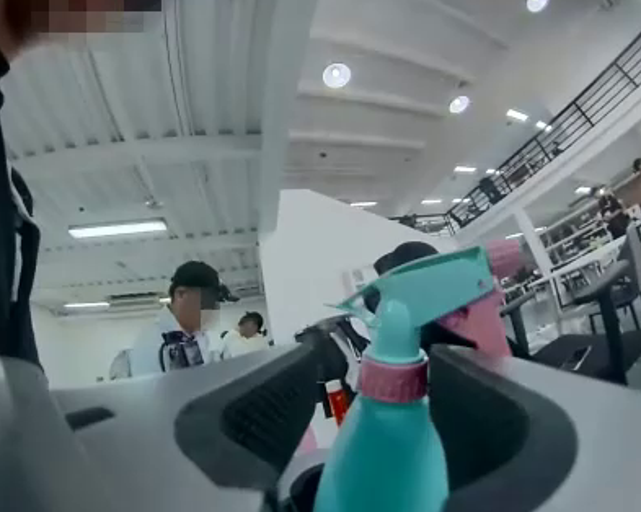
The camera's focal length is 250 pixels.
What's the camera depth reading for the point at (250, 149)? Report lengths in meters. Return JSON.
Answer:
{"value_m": 2.00}
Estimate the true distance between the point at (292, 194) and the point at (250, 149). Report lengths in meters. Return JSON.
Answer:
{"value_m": 2.23}
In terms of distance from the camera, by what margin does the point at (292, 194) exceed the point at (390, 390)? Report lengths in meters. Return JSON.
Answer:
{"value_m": 4.13}
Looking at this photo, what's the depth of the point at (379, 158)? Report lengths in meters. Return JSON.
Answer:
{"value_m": 6.45}
